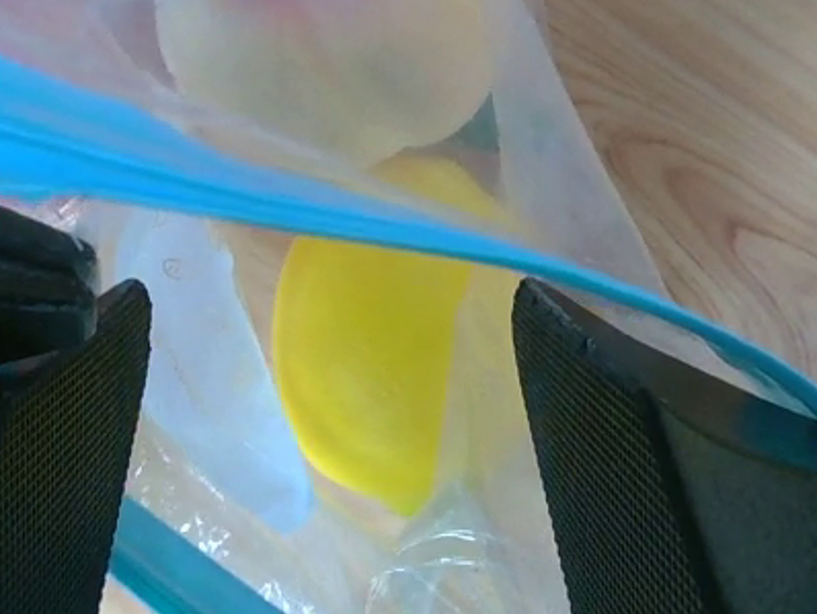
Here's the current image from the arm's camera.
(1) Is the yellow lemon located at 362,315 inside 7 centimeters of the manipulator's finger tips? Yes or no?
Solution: yes
